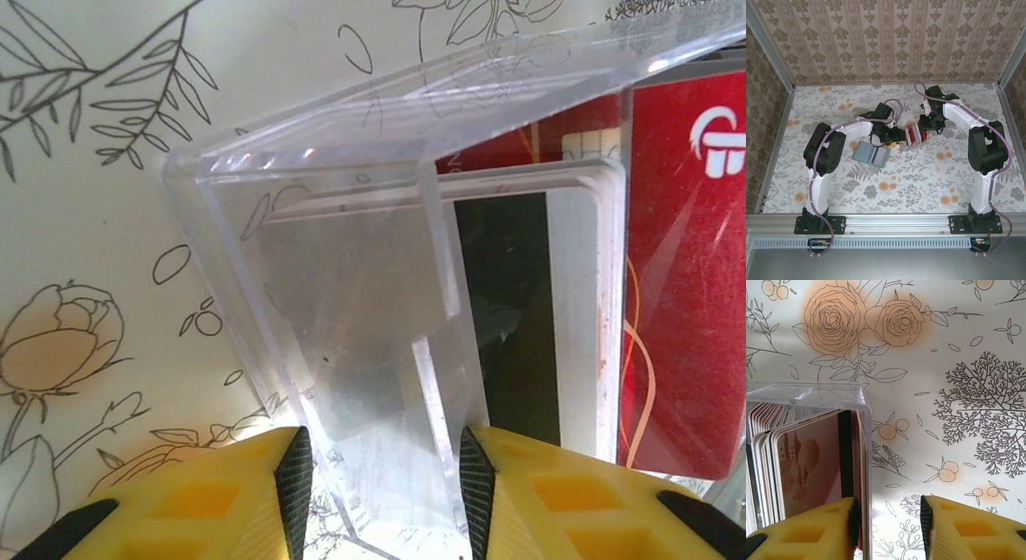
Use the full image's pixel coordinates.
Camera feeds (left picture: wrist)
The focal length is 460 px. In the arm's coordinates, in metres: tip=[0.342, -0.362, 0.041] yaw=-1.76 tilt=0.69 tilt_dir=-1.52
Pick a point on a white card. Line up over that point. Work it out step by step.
White card: at (577, 316)
Going straight down, the gripper lands at: (377, 440)
Gap right in the image ≈ 0.016 m
Gap up in the image ≈ 0.033 m
Image right, in the arm's axes = (cos(yaw), sin(yaw)) = (cos(-1.76), sin(-1.76)) = (-0.188, -0.982)
Image up, in the arm's axes = (-sin(yaw), cos(yaw)) = (0.982, -0.188)
Move = gap right · image right + gap up · image up = 0.016 · (-0.188, -0.982) + 0.033 · (0.982, -0.188) = (0.029, -0.022) m
Target = tip + move = (0.342, -0.362) + (0.029, -0.022) = (0.371, -0.384) m
Distance to move = √(0.029² + (-0.022)²) = 0.036 m
Lined up before the move (within 0.02 m)? 0.036 ≥ 0.02, so no
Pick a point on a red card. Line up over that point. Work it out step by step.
Red card: at (688, 292)
Going straight down, the gripper lands at: (377, 440)
Gap right in the image ≈ 0.046 m
Gap up in the image ≈ 0.032 m
Image right, in the arm's axes = (cos(yaw), sin(yaw)) = (cos(-1.76), sin(-1.76)) = (-0.188, -0.982)
Image up, in the arm's axes = (-sin(yaw), cos(yaw)) = (0.982, -0.188)
Move = gap right · image right + gap up · image up = 0.046 · (-0.188, -0.982) + 0.032 · (0.982, -0.188) = (0.023, -0.051) m
Target = tip + move = (0.342, -0.362) + (0.023, -0.051) = (0.365, -0.413) m
Distance to move = √(0.023² + (-0.051)²) = 0.056 m
Lined up before the move (within 0.02 m)? 0.056 ≥ 0.02, so no
